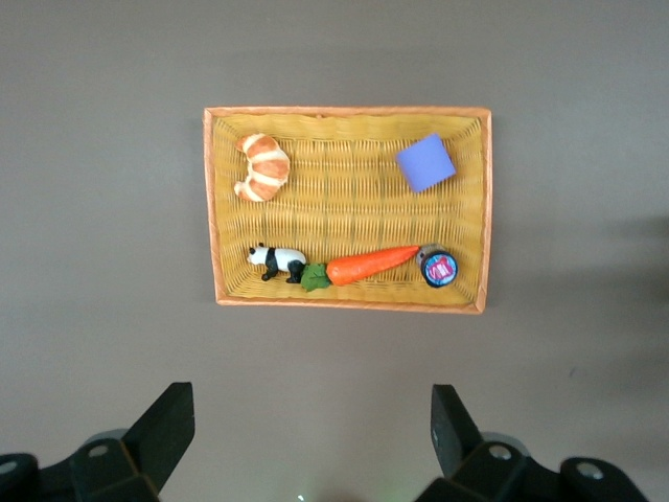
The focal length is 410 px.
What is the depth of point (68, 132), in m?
0.645
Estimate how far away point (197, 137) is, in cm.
63.2
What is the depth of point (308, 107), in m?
0.613
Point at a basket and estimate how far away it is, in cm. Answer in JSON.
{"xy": [347, 201], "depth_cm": 62.7}
